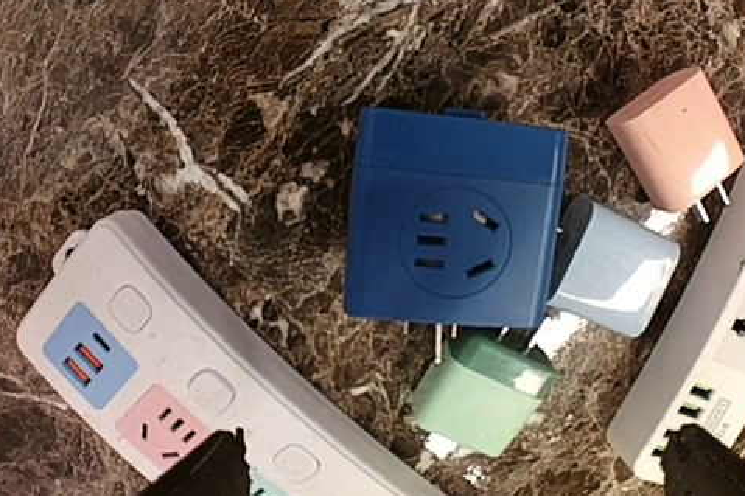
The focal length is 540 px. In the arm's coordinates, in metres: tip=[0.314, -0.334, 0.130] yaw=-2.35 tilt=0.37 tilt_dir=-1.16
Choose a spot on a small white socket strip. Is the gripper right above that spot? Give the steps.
Small white socket strip: pixel (714, 363)
Going straight down, the gripper lands at: (418, 299)
Gap right in the picture ≈ 0.119 m
Gap up in the picture ≈ -0.029 m
Picture right, in the arm's axes = (cos(yaw), sin(yaw)) = (cos(-2.35), sin(-2.35)) = (-0.703, -0.711)
Picture up, in the arm's axes = (-sin(yaw), cos(yaw)) = (0.711, -0.703)
Move = gap right × picture right + gap up × picture up = 0.119 × (-0.703, -0.711) + (-0.029) × (0.711, -0.703) = (-0.104, -0.064) m
New position = tip + move = (0.314, -0.334) + (-0.104, -0.064) = (0.210, -0.398) m
Length of the move = √((-0.104)² + (-0.064)²) = 0.122 m
Lined up (within 0.02 m)? 0.122 ≥ 0.02, so no
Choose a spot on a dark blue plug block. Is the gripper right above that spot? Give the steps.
Dark blue plug block: pixel (454, 207)
Going straight down, the gripper lands at: (418, 299)
Gap right in the picture ≈ 0.007 m
Gap up in the picture ≈ 0.044 m
Picture right, in the arm's axes = (cos(yaw), sin(yaw)) = (cos(-2.35), sin(-2.35)) = (-0.703, -0.711)
Picture up, in the arm's axes = (-sin(yaw), cos(yaw)) = (0.711, -0.703)
Move = gap right × picture right + gap up × picture up = 0.007 × (-0.703, -0.711) + 0.044 × (0.711, -0.703) = (0.026, -0.036) m
New position = tip + move = (0.314, -0.334) + (0.026, -0.036) = (0.340, -0.370) m
Length of the move = √(0.026² + (-0.036)²) = 0.044 m
Lined up (within 0.02 m)? 0.044 ≥ 0.02, so no
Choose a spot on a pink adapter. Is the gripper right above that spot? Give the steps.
Pink adapter: pixel (672, 132)
Going straight down, the gripper lands at: (418, 299)
Gap right in the picture ≈ 0.093 m
Gap up in the picture ≈ 0.064 m
Picture right, in the arm's axes = (cos(yaw), sin(yaw)) = (cos(-2.35), sin(-2.35)) = (-0.703, -0.711)
Picture up, in the arm's axes = (-sin(yaw), cos(yaw)) = (0.711, -0.703)
Move = gap right × picture right + gap up × picture up = 0.093 × (-0.703, -0.711) + 0.064 × (0.711, -0.703) = (-0.020, -0.111) m
New position = tip + move = (0.314, -0.334) + (-0.020, -0.111) = (0.294, -0.445) m
Length of the move = √((-0.020)² + (-0.111)²) = 0.113 m
Lined up (within 0.02 m)? 0.113 ≥ 0.02, so no
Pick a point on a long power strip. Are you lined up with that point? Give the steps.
Long power strip: pixel (137, 342)
Going straight down, the gripper lands at: (418, 299)
Gap right in the picture ≈ -0.106 m
Gap up in the picture ≈ -0.006 m
Picture right, in the arm's axes = (cos(yaw), sin(yaw)) = (cos(-2.35), sin(-2.35)) = (-0.703, -0.711)
Picture up, in the arm's axes = (-sin(yaw), cos(yaw)) = (0.711, -0.703)
Move = gap right × picture right + gap up × picture up = -0.106 × (-0.703, -0.711) + (-0.006) × (0.711, -0.703) = (0.070, 0.080) m
New position = tip + move = (0.314, -0.334) + (0.070, 0.080) = (0.384, -0.254) m
Length of the move = √(0.070² + 0.080²) = 0.106 m
Lined up (within 0.02 m)? 0.106 ≥ 0.02, so no
